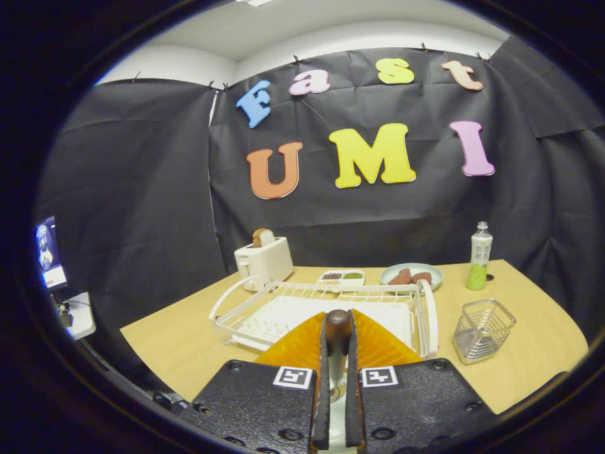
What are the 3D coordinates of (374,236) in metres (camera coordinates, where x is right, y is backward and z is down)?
(0.301, -0.823, 0.044)

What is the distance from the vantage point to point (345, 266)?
89.1 centimetres

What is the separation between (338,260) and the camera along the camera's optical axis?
90.3cm

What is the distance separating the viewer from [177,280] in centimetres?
89.9

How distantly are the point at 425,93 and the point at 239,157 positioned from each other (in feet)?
3.41

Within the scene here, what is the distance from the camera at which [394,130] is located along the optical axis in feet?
2.38

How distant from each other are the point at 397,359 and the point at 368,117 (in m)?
0.97

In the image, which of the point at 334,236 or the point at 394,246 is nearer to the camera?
the point at 394,246

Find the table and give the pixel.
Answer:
(535,353)

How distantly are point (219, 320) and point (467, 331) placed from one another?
465 mm

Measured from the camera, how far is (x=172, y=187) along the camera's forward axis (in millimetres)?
907

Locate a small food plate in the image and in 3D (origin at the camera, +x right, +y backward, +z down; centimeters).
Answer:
(413, 270), at (36.9, -59.5, 16.8)

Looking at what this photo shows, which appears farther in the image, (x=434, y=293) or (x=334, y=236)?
(x=334, y=236)

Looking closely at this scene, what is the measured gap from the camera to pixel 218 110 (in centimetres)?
102.4

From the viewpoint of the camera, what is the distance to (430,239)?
722 mm

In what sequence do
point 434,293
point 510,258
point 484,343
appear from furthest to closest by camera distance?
point 510,258 → point 434,293 → point 484,343

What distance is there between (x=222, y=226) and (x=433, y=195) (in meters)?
1.08

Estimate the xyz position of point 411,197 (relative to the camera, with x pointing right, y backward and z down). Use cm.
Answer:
(43.9, -74.0, -14.3)

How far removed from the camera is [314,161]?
0.88 m
